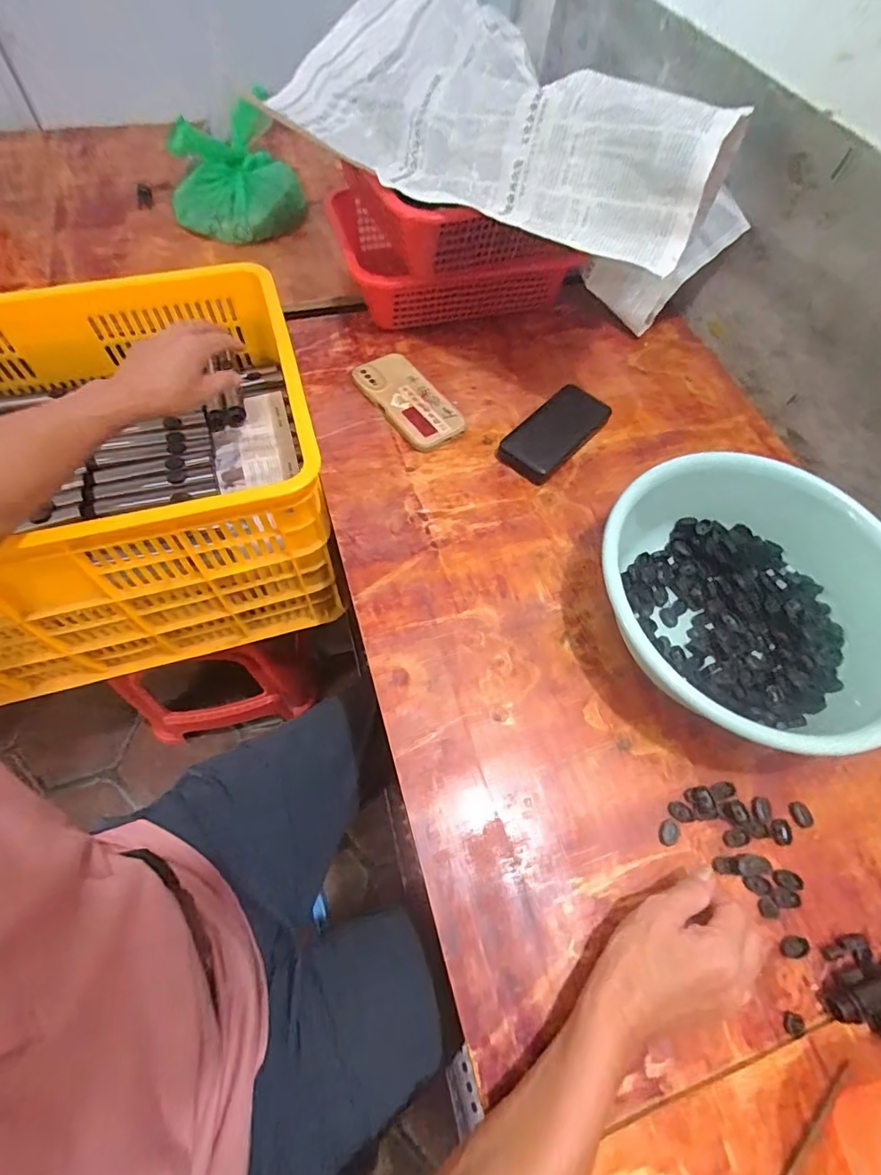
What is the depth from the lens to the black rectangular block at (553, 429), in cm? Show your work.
Opposite edges: (513, 470), (593, 396)
Physical span parallel to the image plane ≈ 14.0 cm
Span in pixels = sqrt((593 - 513)^2 + (470 - 396)^2) = 109 px
Focal length ≈ 510 px
Depth = focal length * physical span / span in pixels = 510 * 14.0 / 109 = 65.5 cm
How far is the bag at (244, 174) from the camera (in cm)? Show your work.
Opposite edges: (241, 98), (241, 244)
Physical span parallel to the image plane ≈ 23.5 cm
Span in pixels = 244 - 98 = 146 px
Depth = focal length * physical span / span in pixels = 510 * 23.5 / 146 = 82.1 cm
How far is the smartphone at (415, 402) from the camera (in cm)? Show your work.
Opposite edges: (373, 360), (446, 442)
Physical span parallel to the image plane ≈ 14.4 cm
Span in pixels = sqrt((446 - 373)^2 + (442 - 360)^2) = 110 px
Depth = focal length * physical span / span in pixels = 510 * 14.4 / 110 = 66.8 cm
